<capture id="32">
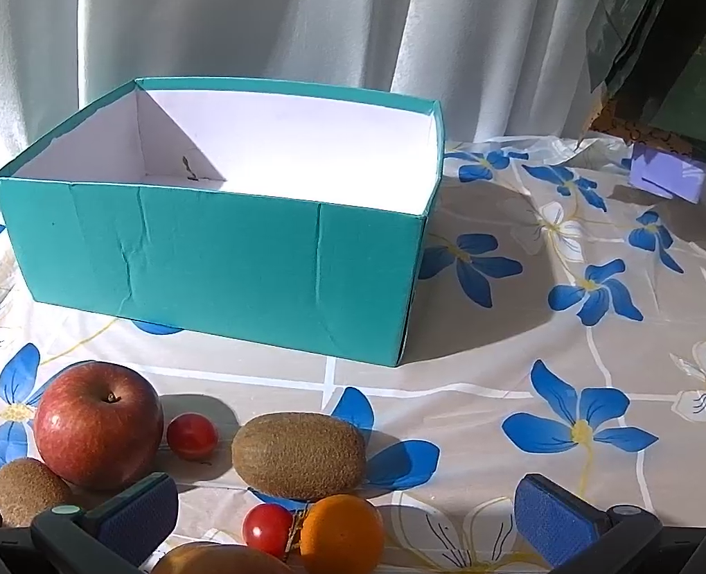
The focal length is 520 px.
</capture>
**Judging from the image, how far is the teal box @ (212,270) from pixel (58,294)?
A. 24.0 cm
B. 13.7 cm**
B. 13.7 cm

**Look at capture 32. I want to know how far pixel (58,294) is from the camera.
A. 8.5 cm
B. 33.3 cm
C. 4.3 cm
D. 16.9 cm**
B. 33.3 cm

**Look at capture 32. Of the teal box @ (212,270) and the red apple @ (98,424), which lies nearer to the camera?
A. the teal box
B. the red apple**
B. the red apple

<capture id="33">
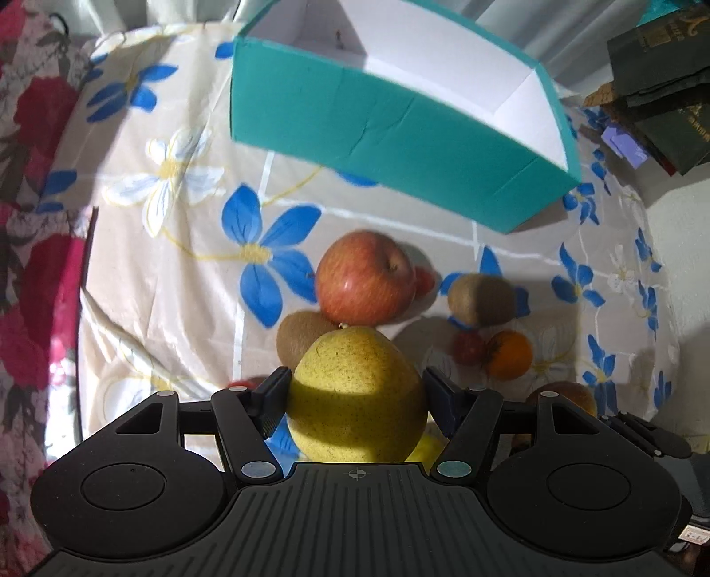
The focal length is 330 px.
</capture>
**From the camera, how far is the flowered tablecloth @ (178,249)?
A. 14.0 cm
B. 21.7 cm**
B. 21.7 cm

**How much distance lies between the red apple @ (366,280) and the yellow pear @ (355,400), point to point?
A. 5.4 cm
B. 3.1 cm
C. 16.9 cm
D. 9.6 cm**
D. 9.6 cm

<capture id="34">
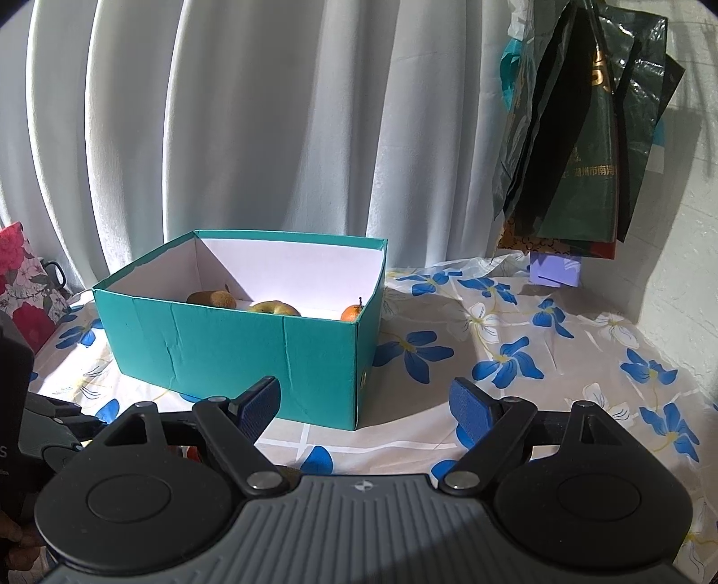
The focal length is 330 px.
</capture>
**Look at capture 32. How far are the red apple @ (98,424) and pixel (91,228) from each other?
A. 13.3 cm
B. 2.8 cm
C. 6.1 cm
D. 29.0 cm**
A. 13.3 cm

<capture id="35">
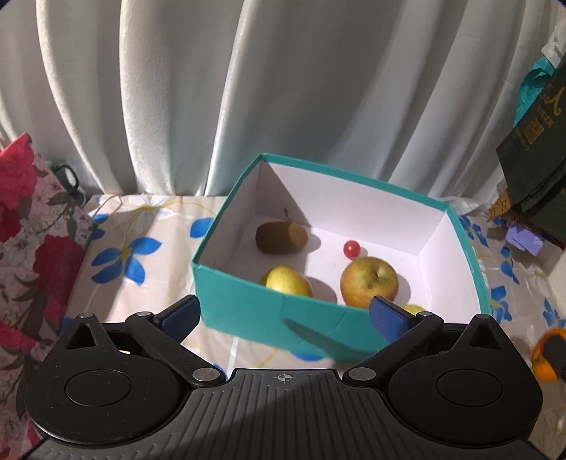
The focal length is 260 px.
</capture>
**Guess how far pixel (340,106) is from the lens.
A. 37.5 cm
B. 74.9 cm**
A. 37.5 cm

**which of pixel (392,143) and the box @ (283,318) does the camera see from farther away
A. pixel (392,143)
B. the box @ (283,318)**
A. pixel (392,143)

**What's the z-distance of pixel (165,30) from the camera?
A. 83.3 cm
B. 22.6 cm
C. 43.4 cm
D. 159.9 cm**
B. 22.6 cm

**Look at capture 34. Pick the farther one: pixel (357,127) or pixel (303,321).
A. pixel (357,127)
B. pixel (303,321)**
A. pixel (357,127)

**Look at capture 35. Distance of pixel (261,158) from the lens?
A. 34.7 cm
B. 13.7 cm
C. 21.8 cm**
A. 34.7 cm

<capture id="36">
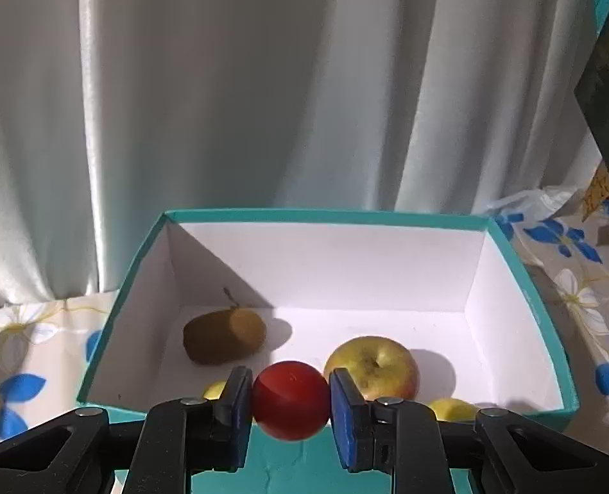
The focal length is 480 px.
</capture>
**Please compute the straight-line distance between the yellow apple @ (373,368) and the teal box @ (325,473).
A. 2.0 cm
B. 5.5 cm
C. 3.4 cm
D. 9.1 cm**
D. 9.1 cm

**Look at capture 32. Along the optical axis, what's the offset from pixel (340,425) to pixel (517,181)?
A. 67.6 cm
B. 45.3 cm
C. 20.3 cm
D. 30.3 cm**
D. 30.3 cm

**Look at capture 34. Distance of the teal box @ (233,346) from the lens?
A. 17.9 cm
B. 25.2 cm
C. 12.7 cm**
B. 25.2 cm

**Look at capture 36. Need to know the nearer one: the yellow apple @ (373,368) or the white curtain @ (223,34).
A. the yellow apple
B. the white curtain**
A. the yellow apple

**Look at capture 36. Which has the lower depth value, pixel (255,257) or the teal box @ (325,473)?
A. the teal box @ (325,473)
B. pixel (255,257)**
A. the teal box @ (325,473)

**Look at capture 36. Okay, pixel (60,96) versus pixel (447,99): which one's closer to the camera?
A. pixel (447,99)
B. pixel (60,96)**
B. pixel (60,96)

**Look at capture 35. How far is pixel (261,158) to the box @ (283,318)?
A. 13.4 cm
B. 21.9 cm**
B. 21.9 cm

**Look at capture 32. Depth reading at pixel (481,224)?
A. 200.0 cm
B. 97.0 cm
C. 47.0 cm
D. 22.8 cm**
C. 47.0 cm

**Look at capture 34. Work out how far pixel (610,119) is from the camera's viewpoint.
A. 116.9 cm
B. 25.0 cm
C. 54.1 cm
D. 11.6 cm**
B. 25.0 cm

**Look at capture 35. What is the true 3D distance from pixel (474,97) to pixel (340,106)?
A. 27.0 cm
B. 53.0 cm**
A. 27.0 cm

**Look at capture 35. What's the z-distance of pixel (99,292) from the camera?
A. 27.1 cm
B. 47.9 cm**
A. 27.1 cm

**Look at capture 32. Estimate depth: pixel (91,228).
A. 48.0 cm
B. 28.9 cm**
B. 28.9 cm

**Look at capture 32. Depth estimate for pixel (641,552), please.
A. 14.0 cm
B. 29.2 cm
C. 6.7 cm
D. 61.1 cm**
C. 6.7 cm

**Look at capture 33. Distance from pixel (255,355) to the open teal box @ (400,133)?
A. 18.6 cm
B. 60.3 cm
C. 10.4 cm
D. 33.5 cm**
A. 18.6 cm

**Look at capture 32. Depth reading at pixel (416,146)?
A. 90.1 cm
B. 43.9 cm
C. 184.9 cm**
B. 43.9 cm

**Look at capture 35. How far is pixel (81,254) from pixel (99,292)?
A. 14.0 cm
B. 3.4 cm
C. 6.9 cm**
C. 6.9 cm

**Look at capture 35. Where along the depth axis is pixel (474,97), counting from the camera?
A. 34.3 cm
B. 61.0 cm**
A. 34.3 cm

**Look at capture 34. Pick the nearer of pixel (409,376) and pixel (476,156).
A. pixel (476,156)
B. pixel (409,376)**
B. pixel (409,376)

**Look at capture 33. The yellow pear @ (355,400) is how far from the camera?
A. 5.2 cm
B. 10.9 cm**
B. 10.9 cm

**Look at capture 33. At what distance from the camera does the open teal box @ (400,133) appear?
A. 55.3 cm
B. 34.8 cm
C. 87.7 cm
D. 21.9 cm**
D. 21.9 cm

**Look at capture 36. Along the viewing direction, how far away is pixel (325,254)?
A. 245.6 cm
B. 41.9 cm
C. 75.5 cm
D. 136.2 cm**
B. 41.9 cm

